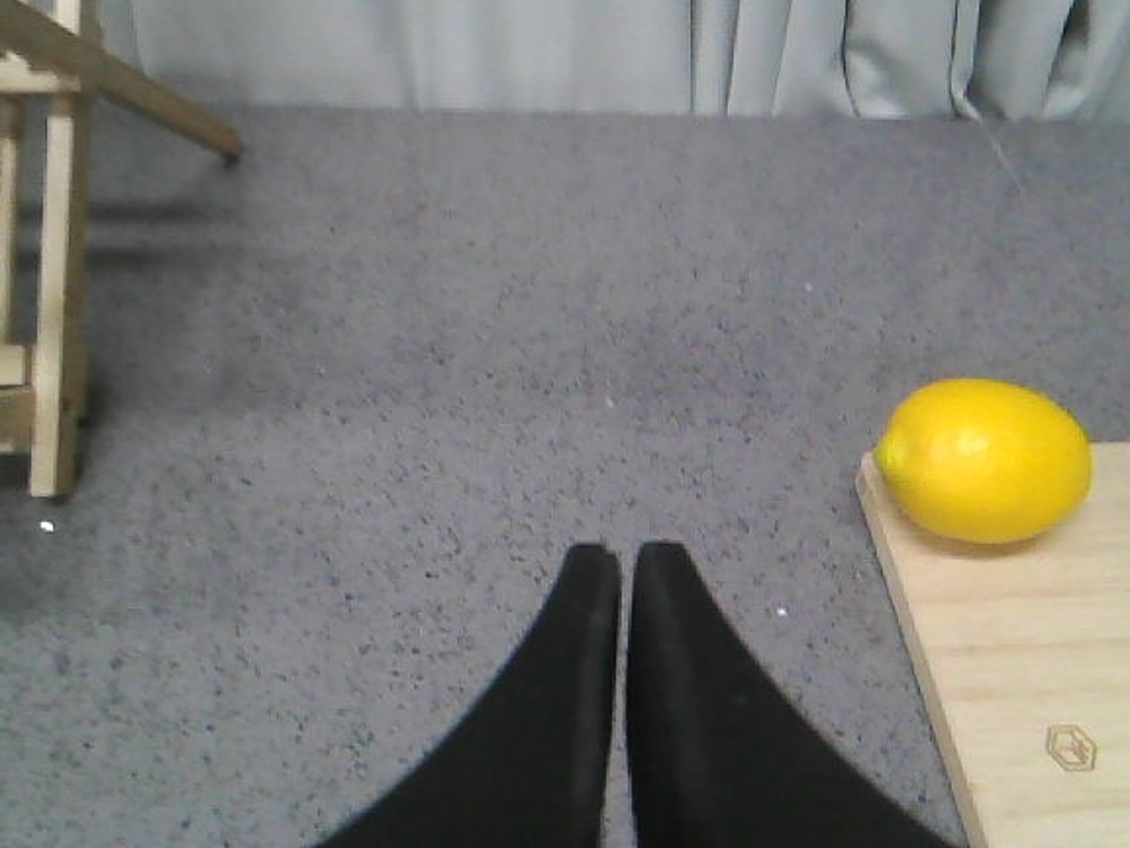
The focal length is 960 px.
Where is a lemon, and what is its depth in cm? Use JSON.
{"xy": [983, 460], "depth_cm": 36.2}
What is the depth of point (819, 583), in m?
0.406
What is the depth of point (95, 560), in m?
0.402
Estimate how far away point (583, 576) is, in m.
0.101
